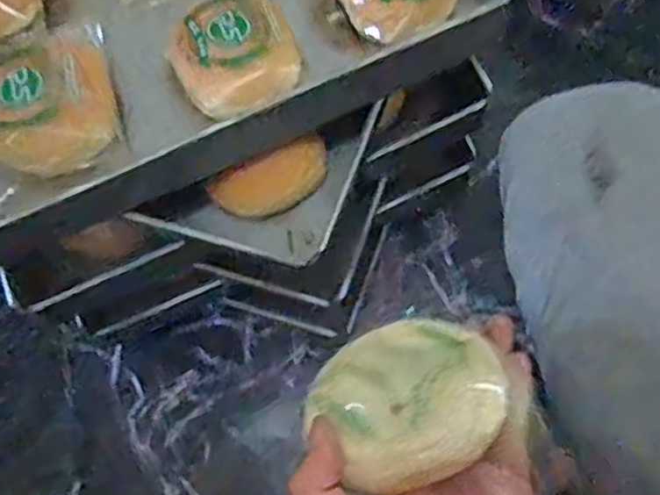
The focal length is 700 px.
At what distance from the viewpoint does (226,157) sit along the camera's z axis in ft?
1.760

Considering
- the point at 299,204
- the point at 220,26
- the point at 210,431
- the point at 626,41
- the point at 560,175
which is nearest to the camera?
the point at 560,175

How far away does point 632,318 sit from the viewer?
39.9 centimetres

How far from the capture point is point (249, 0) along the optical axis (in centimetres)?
49.6

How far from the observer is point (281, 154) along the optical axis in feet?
1.798

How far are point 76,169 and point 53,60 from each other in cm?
8.2

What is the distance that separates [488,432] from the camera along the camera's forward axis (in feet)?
1.061

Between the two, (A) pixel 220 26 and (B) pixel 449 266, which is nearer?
(A) pixel 220 26

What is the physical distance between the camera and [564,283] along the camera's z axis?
1.371ft

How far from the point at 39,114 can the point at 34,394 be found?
1.445ft

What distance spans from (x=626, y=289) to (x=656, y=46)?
600 millimetres

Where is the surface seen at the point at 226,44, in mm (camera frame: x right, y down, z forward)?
(-70, -140, 478)

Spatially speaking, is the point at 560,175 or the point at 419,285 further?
the point at 419,285

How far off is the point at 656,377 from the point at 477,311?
1.273 feet

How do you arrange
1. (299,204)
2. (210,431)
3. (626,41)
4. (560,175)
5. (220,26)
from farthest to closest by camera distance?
(626,41) > (210,431) > (299,204) > (220,26) > (560,175)

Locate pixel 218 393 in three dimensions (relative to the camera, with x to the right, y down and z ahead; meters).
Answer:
(-0.118, 0.157, 0.783)

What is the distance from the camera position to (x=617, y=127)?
403mm

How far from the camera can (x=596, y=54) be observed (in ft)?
2.929

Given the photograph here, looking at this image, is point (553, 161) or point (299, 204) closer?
point (553, 161)

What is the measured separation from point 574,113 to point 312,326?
15.72 inches

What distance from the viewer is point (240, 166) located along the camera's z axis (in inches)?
21.29

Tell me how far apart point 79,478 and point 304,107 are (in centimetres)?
48.8

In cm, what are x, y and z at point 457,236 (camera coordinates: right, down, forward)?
(14.5, -1.2, 78.2)
